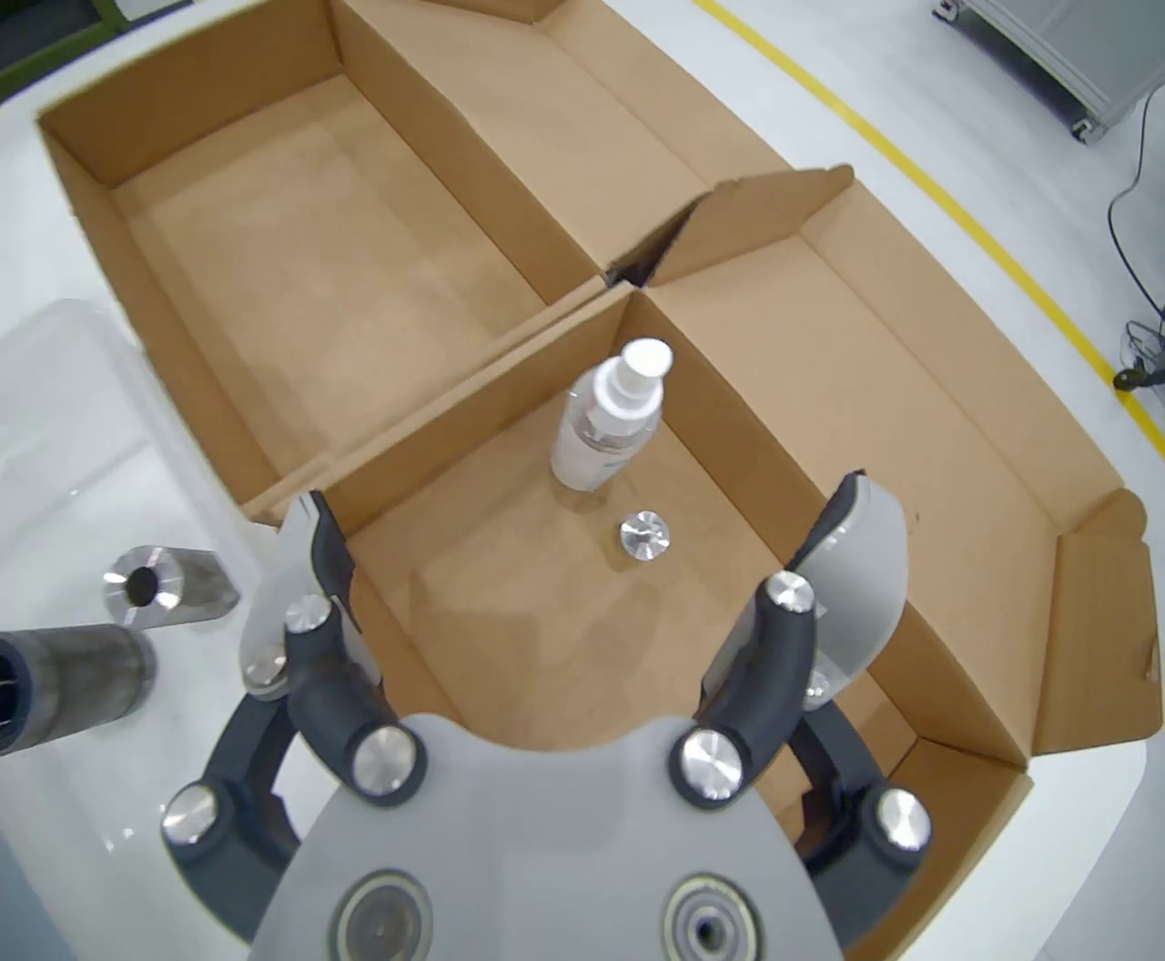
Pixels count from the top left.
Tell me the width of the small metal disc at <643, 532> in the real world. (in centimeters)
It measures about 3.0 cm.
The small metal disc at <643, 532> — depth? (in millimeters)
258 mm or so.
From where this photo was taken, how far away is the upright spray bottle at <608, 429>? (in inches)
Roughly 6.6 in.
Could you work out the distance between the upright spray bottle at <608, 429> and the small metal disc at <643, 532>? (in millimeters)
Best guess: 109 mm.
